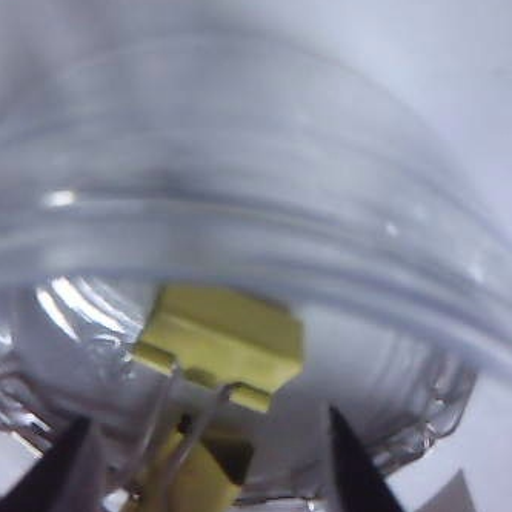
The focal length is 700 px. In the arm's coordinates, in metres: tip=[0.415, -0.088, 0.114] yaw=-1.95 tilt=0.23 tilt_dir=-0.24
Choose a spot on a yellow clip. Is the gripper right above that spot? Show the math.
Yellow clip: at (223, 345)
Going straight down, the gripper lands at: (225, 358)
Offset right in the picture ≈ 0.000 m
Offset up in the picture ≈ 0.003 m
Picture right, in the arm's axes = (cos(yaw), sin(yaw)) = (cos(-1.95), sin(-1.95)) = (-0.370, -0.929)
Picture up, in the arm's axes = (-sin(yaw), cos(yaw)) = (0.929, -0.370)
Move = offset right · picture right + offset up · picture up = 0.000 · (-0.370, -0.929) + 0.003 · (0.929, -0.370) = (0.003, -0.001) m
New position = tip + move = (0.415, -0.088) + (0.003, -0.001) = (0.418, -0.089) m
Distance to move = √(0.003² + (-0.001)²) = 0.003 m
Lined up (within 0.02 m)? 0.003 < 0.02, so yes
